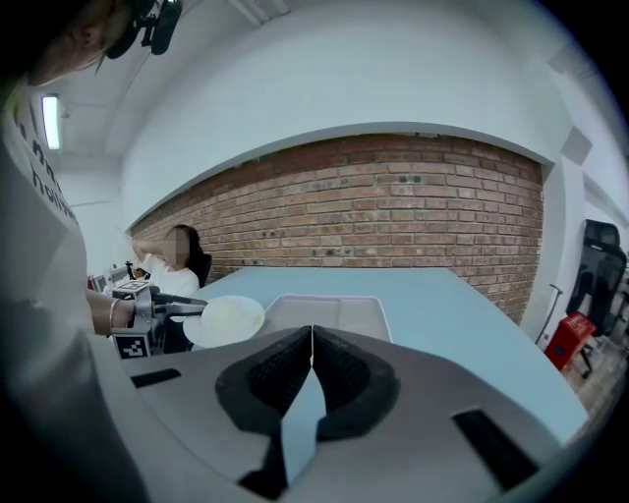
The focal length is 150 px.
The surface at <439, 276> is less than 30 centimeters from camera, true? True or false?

false

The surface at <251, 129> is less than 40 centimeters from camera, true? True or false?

false

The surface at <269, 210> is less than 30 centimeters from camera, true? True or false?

false

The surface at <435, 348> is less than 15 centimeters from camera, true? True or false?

false

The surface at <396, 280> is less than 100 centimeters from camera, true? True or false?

true

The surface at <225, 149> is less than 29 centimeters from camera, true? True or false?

false

